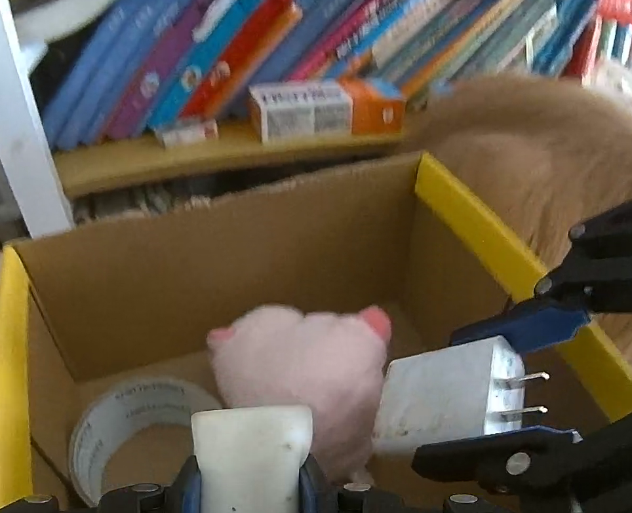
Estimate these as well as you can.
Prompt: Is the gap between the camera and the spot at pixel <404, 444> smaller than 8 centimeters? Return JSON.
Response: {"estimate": false}

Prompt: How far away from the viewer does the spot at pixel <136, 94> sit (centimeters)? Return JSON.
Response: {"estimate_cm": 43.3}

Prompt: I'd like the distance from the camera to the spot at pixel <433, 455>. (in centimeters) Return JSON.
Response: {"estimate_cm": 14.7}

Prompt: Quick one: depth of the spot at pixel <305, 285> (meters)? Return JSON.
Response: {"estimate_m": 0.303}

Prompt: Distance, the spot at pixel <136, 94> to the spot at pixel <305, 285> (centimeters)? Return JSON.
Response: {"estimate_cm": 27.3}

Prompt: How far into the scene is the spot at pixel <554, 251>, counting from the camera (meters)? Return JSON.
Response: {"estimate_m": 0.274}

